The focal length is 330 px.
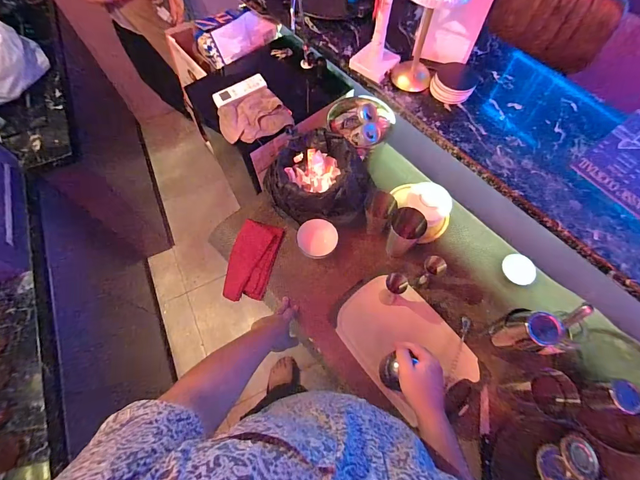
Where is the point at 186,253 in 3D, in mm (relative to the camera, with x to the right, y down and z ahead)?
(-739, 71, 1863)

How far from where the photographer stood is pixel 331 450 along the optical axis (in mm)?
330

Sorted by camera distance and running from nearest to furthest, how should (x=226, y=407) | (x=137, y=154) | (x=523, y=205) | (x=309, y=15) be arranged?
1. (x=226, y=407)
2. (x=523, y=205)
3. (x=309, y=15)
4. (x=137, y=154)

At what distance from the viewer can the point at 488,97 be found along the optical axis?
838mm

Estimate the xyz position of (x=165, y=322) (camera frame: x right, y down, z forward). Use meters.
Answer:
(-0.804, 0.427, 1.765)

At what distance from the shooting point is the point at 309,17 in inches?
39.12

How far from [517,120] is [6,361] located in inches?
56.24

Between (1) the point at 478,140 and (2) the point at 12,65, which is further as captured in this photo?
(2) the point at 12,65

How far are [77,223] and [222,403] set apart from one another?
3.360ft

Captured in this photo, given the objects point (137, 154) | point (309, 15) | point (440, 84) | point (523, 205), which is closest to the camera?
point (523, 205)

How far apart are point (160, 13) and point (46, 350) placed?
1487mm

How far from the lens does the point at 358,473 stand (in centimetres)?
34.2

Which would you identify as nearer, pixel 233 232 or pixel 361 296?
pixel 361 296

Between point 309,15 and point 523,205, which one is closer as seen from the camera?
point 523,205

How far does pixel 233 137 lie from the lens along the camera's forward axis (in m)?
0.886

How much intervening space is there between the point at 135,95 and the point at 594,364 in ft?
8.225

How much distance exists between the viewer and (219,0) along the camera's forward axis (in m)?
1.808

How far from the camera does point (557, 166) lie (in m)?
0.755

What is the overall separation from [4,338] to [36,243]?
0.890 ft

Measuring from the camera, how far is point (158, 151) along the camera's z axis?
216.4 cm

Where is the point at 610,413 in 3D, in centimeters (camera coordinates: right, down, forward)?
(68.8, 40.8, 78.6)

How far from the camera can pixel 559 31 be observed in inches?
46.03

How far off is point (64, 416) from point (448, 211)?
45.37 inches
